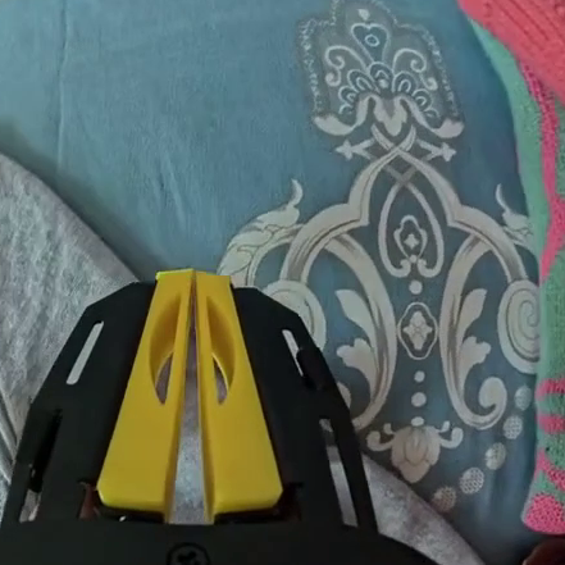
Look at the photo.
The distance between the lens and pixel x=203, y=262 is 13 inches.
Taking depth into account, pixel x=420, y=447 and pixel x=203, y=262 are 11 inches apart.
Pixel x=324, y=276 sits 13 inches from the camera.
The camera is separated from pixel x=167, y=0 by 13 inches.
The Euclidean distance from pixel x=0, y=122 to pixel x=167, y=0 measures 10 inches.
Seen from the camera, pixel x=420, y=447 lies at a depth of 13 inches.
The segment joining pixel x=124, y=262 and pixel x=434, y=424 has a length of 13 inches.
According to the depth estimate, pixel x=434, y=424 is 13 inches from the camera.
